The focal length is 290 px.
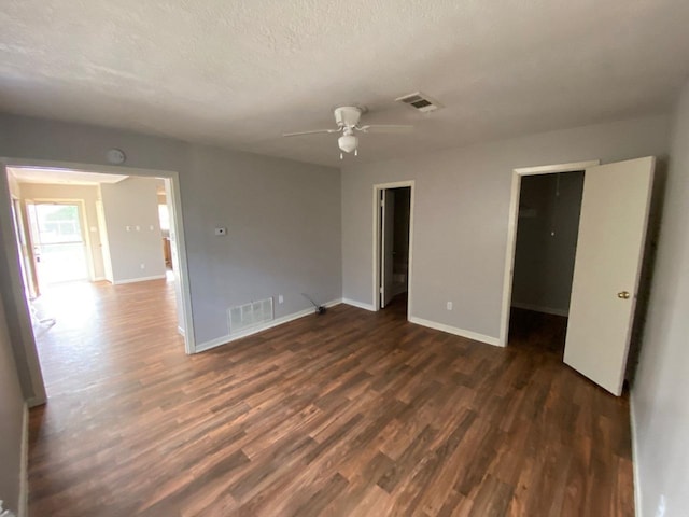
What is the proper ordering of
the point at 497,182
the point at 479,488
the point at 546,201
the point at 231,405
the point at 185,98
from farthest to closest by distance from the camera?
the point at 546,201 → the point at 497,182 → the point at 231,405 → the point at 185,98 → the point at 479,488

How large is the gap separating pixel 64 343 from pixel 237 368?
8.29ft

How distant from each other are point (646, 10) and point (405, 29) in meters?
0.97

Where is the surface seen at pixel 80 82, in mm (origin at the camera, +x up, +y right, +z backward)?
(1069, -1606, -1737)

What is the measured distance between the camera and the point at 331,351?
11.1 ft

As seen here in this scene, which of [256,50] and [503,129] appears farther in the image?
[503,129]

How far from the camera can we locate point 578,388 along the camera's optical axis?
2602 millimetres

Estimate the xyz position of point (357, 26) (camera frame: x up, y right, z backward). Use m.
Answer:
(1.02, 0.06, -1.25)

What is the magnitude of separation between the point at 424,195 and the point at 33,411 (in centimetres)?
451

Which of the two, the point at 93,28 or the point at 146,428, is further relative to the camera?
the point at 146,428

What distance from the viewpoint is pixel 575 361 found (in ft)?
9.41

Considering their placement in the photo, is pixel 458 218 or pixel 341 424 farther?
pixel 458 218

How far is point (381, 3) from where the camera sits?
112 centimetres

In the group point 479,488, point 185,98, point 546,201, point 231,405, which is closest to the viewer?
point 479,488

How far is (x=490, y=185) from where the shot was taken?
3330 millimetres

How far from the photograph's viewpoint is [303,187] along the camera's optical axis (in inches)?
171

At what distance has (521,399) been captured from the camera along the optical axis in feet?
8.09

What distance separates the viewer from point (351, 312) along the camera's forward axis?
473 cm

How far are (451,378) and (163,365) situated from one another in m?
3.01

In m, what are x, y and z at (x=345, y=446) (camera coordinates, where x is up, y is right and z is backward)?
(-1.30, 0.00, -1.99)

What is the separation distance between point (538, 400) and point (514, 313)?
2.48 meters

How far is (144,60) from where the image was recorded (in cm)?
151

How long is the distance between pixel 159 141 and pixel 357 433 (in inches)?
130
